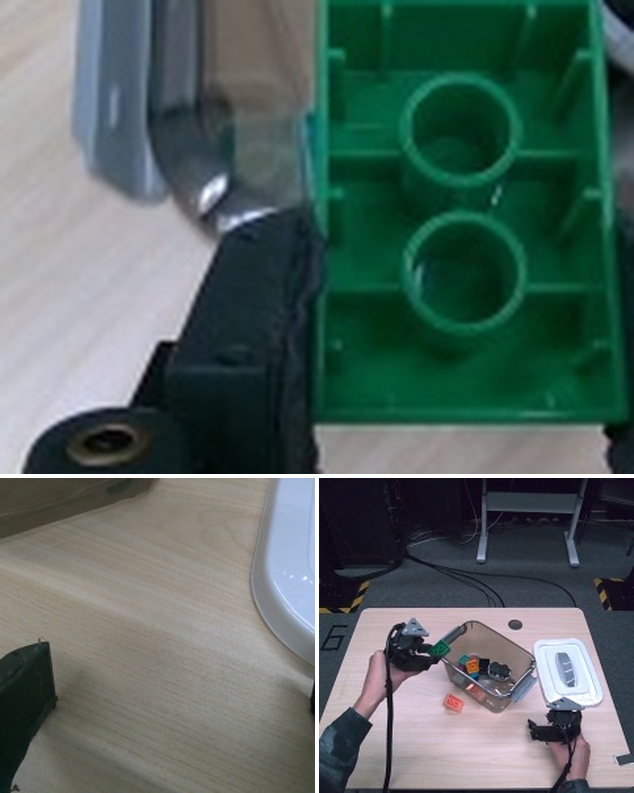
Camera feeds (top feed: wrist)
Question: How far does the green brick located at (463, 232) lie from the point of view of this shot?
Answer: The range from the camera to the green brick located at (463, 232) is 10.3 cm.

Question: How far does the spot at (463, 161) lie from the point of view of this shot?
Answer: The range from the camera to the spot at (463, 161) is 12.2 cm.

Question: How far does the spot at (445, 294) lie from the point of view of this shot?
Answer: The range from the camera to the spot at (445, 294) is 11.1 cm.

